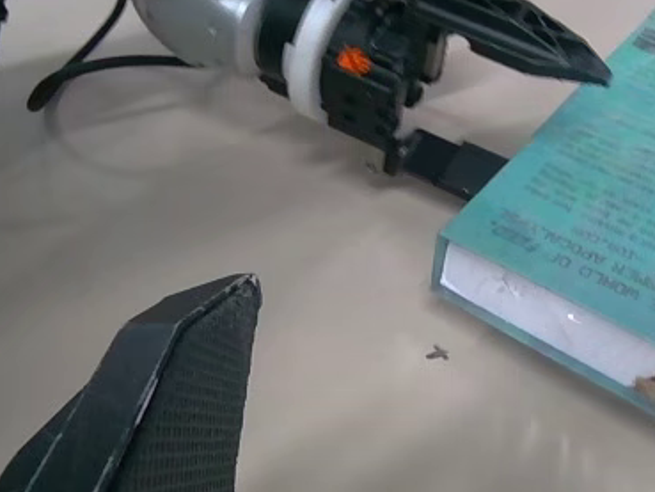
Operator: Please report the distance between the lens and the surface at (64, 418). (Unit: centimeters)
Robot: 7.0cm
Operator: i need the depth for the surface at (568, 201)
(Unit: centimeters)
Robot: 26.0cm
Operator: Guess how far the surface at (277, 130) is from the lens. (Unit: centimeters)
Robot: 35.5cm
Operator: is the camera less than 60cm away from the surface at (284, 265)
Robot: Yes
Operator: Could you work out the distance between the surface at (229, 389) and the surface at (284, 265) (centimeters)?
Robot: 19.9cm
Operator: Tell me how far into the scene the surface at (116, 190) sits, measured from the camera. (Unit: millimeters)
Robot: 320mm
